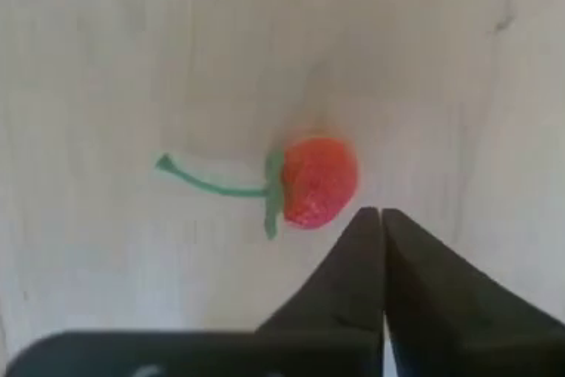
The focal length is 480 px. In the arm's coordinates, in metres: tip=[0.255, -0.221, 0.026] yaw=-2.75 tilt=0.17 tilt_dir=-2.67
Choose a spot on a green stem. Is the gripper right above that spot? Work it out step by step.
Green stem: at (274, 192)
Spot straight below the gripper: (346, 187)
Error right in the image ≈ -0.018 m
Error up in the image ≈ -0.005 m
Image right, in the arm's axes = (cos(yaw), sin(yaw)) = (cos(-2.75), sin(-2.75)) = (-0.924, -0.382)
Image up, in the arm's axes = (-sin(yaw), cos(yaw)) = (0.382, -0.924)
Move = error right × image right + error up × image up = -0.018 × (-0.924, -0.382) + (-0.005) × (0.382, -0.924) = (0.015, 0.011) m
Goal = tip + move = (0.255, -0.221) + (0.015, 0.011) = (0.270, -0.210) m
Length of the move = √(0.015² + 0.011²) = 0.019 m
Lined up (within 0.02 m)? 0.019 < 0.02, so yes
